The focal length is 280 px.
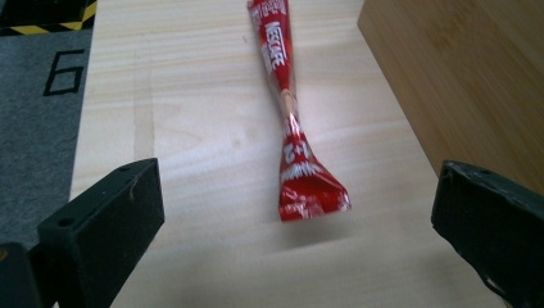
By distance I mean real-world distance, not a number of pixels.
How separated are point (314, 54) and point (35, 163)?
92.9 cm

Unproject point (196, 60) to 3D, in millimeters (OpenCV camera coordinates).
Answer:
(-43, -54, 160)

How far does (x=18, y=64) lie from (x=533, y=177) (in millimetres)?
1318

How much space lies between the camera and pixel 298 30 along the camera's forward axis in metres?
0.174

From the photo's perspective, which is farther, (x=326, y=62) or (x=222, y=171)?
(x=326, y=62)

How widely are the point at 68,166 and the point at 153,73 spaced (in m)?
0.803

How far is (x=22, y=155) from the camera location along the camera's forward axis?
788mm

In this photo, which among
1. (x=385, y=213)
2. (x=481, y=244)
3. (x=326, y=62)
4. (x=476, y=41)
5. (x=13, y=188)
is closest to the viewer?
(x=481, y=244)

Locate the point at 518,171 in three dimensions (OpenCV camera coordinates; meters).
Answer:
(0.082, 0.006, 0.092)

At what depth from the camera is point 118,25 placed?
0.568 ft

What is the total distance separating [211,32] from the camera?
0.171 m

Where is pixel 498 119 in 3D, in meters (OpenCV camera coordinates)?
(0.078, -0.012, 0.096)

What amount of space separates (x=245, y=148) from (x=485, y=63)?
10.0cm

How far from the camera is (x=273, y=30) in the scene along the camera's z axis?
0.494 ft

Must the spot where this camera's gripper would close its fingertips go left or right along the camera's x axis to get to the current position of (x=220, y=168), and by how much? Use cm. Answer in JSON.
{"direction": "left", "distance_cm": 3.4}

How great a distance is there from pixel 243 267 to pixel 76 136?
3.000 feet

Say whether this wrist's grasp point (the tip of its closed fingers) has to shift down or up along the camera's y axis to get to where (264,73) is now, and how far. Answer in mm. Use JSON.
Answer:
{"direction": "up", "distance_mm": 53}

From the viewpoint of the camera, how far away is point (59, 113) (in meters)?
0.857

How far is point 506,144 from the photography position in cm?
9.5

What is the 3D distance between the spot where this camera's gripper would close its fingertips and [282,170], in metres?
0.005

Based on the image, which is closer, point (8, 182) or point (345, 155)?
point (345, 155)

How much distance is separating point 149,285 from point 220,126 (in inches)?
2.98

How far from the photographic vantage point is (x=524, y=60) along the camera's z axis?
8.4 centimetres

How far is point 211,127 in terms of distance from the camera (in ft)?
0.458

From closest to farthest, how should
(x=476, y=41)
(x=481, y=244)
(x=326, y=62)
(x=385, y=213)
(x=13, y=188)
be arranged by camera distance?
(x=481, y=244) < (x=476, y=41) < (x=385, y=213) < (x=326, y=62) < (x=13, y=188)

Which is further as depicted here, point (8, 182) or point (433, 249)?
point (8, 182)

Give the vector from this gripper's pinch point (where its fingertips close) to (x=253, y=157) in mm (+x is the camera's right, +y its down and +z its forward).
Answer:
(-18, -6, 19)
